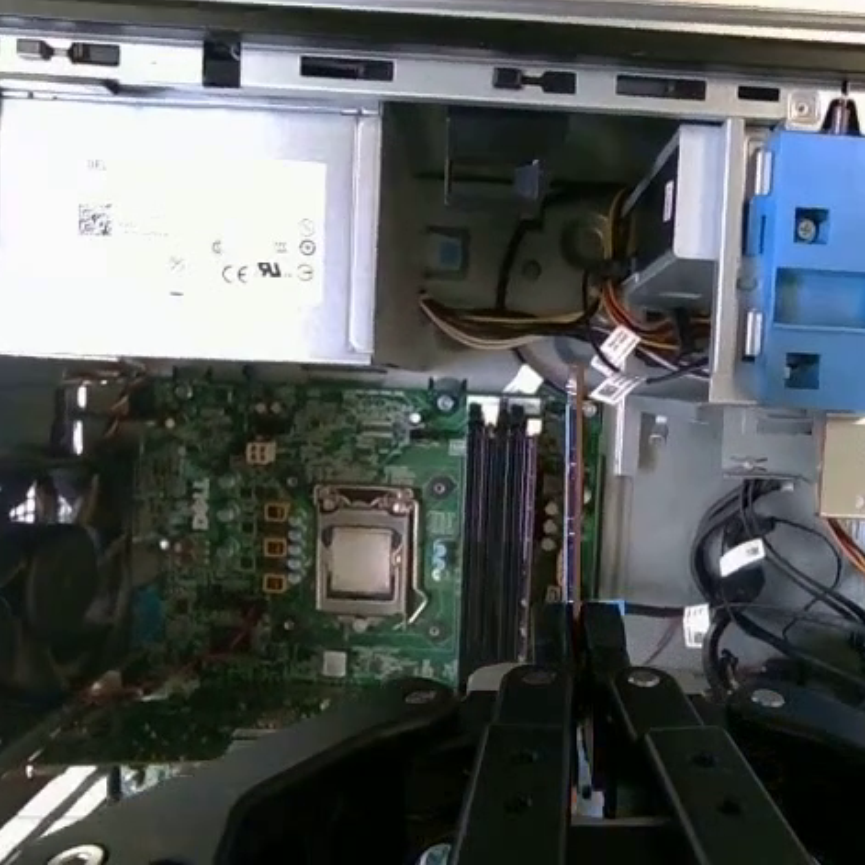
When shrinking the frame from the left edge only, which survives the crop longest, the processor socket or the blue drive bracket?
the blue drive bracket
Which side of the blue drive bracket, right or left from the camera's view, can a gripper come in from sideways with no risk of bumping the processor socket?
right
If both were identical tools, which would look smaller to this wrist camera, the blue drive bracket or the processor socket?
the processor socket
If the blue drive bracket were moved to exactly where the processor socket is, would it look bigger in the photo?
no
